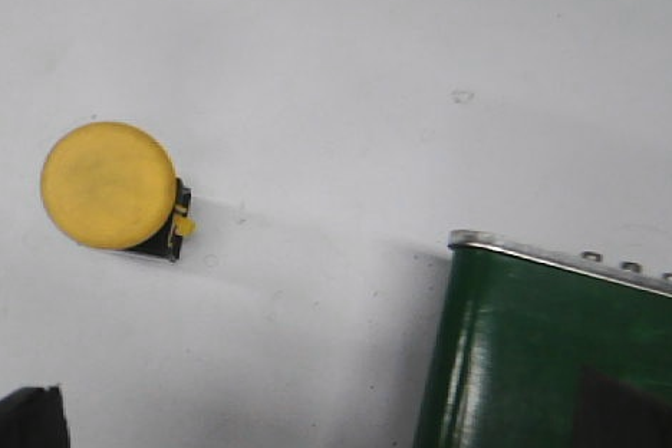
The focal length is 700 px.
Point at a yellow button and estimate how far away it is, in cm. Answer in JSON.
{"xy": [108, 185], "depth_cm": 20.5}
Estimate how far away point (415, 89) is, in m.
0.298
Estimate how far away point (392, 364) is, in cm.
28.5
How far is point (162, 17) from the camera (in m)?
0.288
